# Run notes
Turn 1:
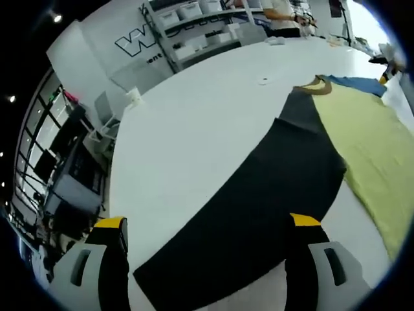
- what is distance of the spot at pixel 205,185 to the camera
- Around 7.2 in.
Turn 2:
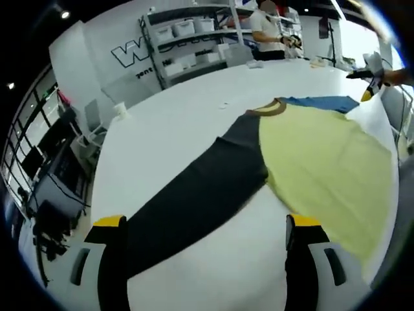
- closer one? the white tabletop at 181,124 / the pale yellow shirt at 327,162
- The pale yellow shirt.
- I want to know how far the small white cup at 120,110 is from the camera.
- Around 23.8 in.
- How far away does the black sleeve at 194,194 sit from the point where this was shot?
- Around 8.3 in.
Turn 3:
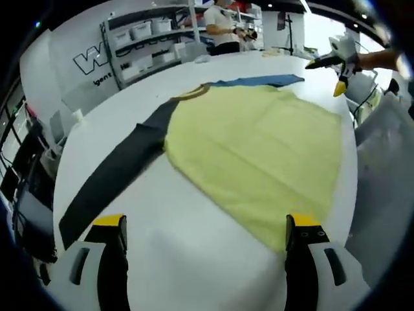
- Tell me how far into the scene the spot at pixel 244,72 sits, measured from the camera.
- Around 20.8 in.
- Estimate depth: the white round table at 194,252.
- Around 4.5 in.
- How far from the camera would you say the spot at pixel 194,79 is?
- Around 20.3 in.
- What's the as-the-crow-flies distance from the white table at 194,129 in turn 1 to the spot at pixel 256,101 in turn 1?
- Around 5.6 in.
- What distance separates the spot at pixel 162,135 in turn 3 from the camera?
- Around 9.8 in.
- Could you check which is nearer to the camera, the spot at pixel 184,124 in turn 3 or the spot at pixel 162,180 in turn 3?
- The spot at pixel 162,180 in turn 3.
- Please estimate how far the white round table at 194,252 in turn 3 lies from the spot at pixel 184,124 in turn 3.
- Around 8.8 in.
